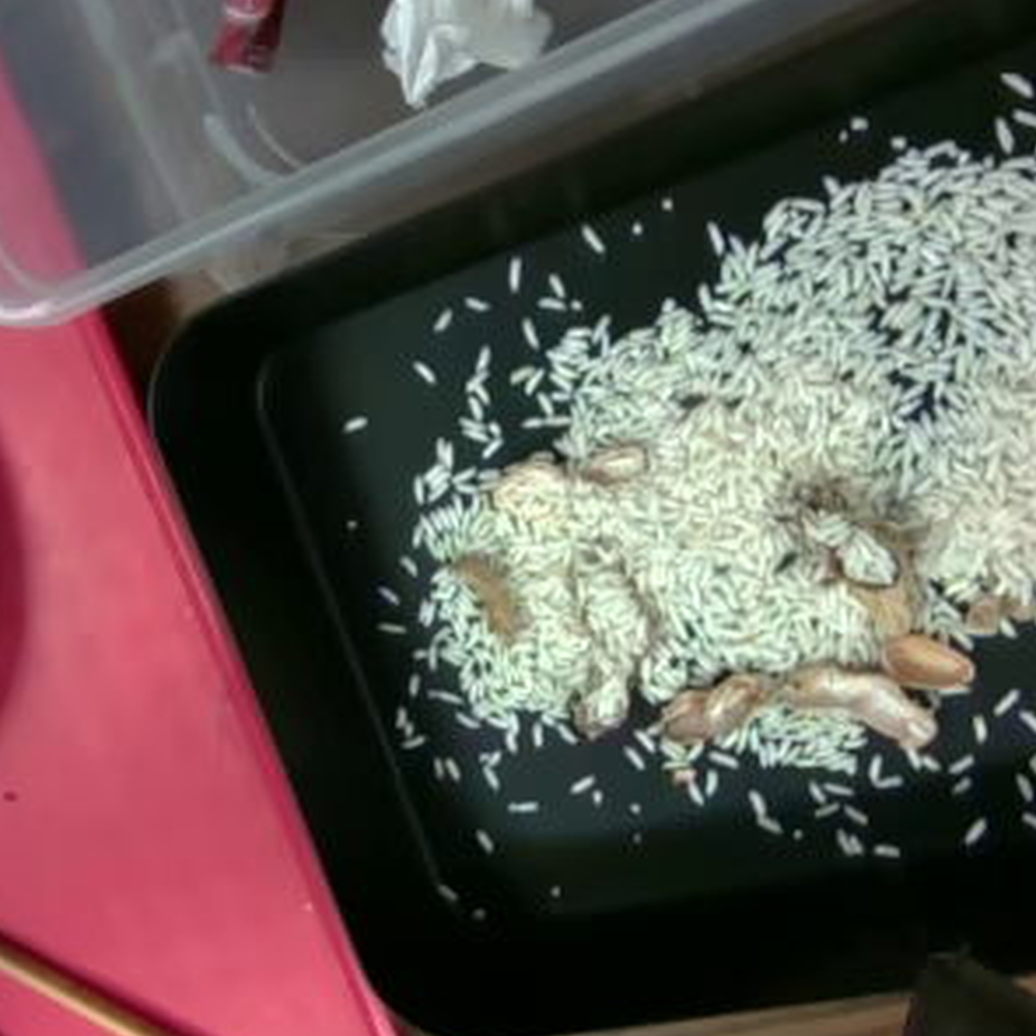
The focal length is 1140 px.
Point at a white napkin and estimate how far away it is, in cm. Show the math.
Pixel: (463, 19)
Edge pixels: (383, 35), (547, 35)
Size in pixels = 547 - 383 = 164 px
Real size ≈ 3.5 cm
Depth = focal length × real size / size in pixels = 1140 × 3.5 / 164 = 24.3 cm
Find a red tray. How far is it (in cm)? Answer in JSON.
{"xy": [99, 824], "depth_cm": 34.1}
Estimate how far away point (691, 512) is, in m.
0.262
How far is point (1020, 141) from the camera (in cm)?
22.5
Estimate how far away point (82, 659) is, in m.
0.327
